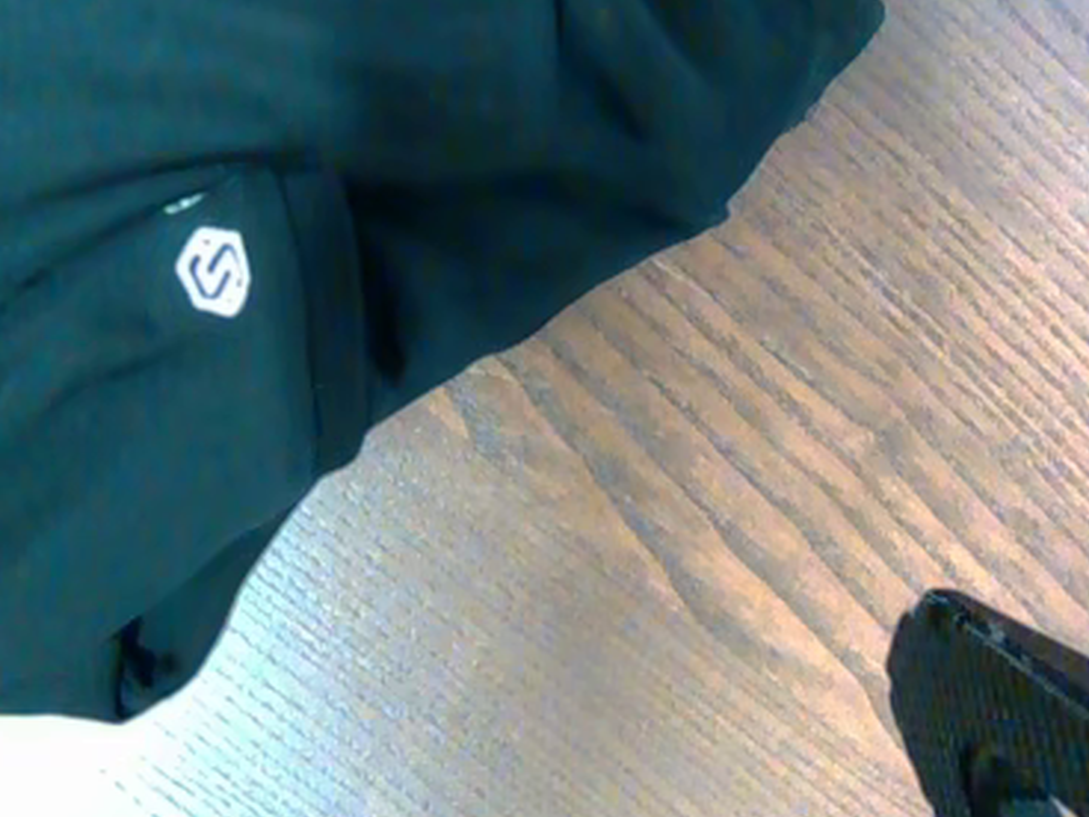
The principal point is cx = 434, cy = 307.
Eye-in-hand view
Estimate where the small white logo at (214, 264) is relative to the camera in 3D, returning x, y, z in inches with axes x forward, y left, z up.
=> (8.2, 1.9, 0.4)
